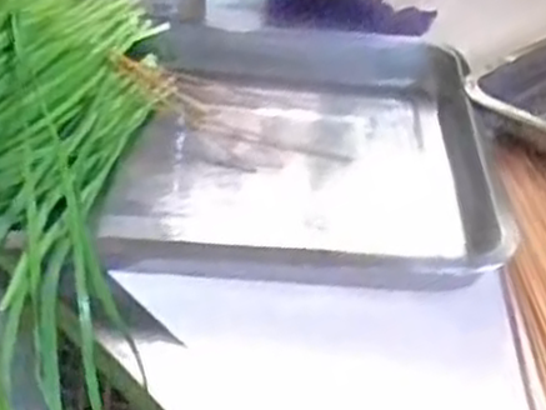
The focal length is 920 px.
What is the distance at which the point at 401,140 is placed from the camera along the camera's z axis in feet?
2.315

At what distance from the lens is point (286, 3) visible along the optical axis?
2.912ft

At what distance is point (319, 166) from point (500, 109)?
0.471ft

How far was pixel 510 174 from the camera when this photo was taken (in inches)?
26.39

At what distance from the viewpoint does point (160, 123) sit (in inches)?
27.38

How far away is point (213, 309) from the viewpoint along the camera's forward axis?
58.0cm

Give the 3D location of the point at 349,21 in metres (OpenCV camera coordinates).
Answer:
(0.072, -0.171, 0.871)

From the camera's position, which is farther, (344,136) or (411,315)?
(344,136)

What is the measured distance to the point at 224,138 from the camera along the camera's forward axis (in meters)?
0.698

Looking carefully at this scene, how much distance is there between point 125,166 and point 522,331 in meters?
0.299

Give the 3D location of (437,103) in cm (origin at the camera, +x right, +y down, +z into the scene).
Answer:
(13.4, -8.2, 74.9)

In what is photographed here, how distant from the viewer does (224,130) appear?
2.312 ft

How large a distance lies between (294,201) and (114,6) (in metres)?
0.221

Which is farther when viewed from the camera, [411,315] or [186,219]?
[186,219]

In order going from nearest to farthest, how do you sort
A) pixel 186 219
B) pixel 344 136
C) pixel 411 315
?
1. pixel 411 315
2. pixel 186 219
3. pixel 344 136

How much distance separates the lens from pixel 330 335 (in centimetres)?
58.2

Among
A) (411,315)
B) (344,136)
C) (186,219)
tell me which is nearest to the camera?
(411,315)

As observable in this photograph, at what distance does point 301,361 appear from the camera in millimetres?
574

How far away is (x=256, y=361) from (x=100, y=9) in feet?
1.060

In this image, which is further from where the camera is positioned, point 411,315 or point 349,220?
point 349,220

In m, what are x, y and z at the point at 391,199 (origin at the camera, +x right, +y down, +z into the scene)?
(0.085, -0.004, 0.657)

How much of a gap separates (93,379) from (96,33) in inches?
11.64

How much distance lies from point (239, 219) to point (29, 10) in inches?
8.71
